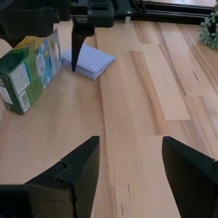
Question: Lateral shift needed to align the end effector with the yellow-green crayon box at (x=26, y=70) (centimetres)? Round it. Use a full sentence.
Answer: Compared with the fingertips, the yellow-green crayon box at (x=26, y=70) sits off to the side by 12 cm left.

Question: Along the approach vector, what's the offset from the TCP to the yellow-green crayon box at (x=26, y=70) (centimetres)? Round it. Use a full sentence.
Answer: Only counting the approach direction, the yellow-green crayon box at (x=26, y=70) is forward of the fingertip plane by 15 cm.

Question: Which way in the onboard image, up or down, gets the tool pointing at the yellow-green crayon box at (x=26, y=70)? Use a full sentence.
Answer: In the camera picture, the jaws need to travel toward the yellow-green crayon box at (x=26, y=70) by going up.

